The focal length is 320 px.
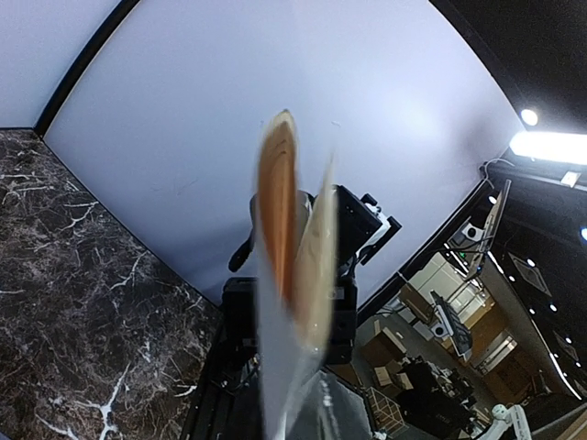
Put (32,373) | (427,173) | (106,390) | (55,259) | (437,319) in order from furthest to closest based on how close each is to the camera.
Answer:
(437,319), (427,173), (55,259), (106,390), (32,373)

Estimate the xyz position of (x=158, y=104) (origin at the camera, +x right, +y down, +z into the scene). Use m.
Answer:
(-0.312, -0.285, 0.694)

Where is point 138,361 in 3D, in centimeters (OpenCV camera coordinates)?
(-23.2, 22.0, 42.5)

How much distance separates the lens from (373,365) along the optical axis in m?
3.37

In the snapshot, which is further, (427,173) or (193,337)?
(427,173)

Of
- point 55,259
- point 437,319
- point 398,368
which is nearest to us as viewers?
point 55,259

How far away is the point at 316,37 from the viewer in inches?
25.74

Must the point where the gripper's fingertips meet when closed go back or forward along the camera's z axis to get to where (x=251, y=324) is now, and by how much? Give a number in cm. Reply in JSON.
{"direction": "forward", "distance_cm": 14.4}

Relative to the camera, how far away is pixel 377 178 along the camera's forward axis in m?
0.73

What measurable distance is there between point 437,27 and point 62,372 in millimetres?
1020

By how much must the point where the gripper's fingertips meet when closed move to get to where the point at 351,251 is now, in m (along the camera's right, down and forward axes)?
(0.060, -0.025, 0.199)

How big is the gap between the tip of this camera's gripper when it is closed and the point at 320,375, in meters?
0.82

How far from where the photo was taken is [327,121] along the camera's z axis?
27.57 inches

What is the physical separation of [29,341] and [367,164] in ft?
2.42

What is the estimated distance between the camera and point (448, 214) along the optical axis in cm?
74.5

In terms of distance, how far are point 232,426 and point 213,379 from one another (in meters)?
0.10

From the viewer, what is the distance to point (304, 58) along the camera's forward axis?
0.67m

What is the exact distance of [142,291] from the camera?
1.874ft

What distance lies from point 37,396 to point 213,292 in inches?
22.06

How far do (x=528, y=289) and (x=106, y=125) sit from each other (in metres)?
6.50

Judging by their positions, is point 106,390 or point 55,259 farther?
point 55,259

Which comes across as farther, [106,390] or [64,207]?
[64,207]

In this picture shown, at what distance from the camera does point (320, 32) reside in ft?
2.13

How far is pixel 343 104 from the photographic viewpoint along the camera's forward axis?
27.21 inches

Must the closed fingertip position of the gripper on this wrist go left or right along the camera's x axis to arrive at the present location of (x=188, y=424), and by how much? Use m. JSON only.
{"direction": "left", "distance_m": 0.026}

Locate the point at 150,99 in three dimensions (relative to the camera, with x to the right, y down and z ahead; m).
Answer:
(-0.333, -0.301, 0.691)

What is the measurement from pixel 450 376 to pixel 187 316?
3.71m
